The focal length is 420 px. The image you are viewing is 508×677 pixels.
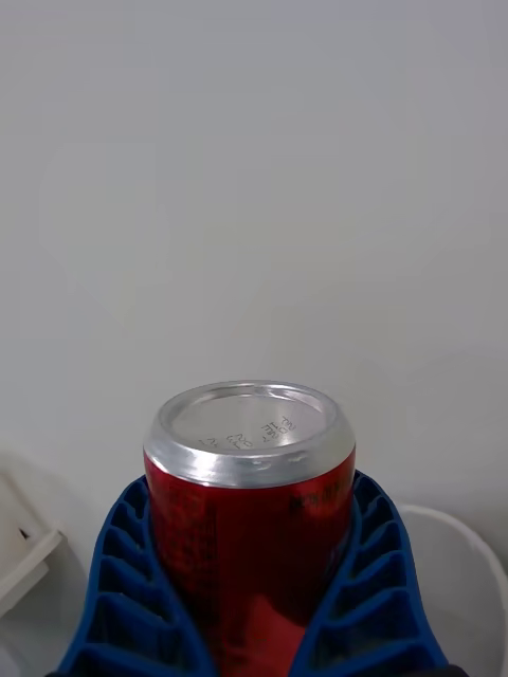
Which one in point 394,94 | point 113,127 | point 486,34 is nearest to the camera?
point 486,34

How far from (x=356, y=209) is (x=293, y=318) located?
0.093 meters

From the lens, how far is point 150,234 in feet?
1.154

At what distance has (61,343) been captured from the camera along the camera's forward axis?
19.89 inches

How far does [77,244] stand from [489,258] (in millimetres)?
360

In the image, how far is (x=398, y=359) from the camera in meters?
0.282

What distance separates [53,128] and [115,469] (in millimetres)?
417

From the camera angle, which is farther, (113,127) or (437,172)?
(113,127)

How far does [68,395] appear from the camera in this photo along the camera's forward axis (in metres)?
0.551

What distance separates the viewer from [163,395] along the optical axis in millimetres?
439

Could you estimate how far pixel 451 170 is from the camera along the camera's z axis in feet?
0.721

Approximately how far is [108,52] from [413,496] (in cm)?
41.0

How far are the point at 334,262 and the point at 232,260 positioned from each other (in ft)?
0.272

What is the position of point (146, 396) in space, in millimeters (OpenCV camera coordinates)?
(-117, 63, 457)

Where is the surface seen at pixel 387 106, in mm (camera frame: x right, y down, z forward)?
(73, -126, 222)

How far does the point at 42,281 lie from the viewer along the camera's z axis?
18.49 inches

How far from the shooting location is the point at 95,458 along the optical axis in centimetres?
58.1

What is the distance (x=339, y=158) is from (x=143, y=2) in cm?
17.1

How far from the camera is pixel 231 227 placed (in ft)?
1.006

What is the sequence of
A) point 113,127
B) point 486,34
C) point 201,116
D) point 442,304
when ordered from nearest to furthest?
1. point 486,34
2. point 442,304
3. point 201,116
4. point 113,127

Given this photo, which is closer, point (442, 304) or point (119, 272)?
point (442, 304)

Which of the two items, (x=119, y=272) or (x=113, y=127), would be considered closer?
(x=113, y=127)

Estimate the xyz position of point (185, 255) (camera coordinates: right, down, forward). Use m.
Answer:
(-0.055, -0.069, 0.341)
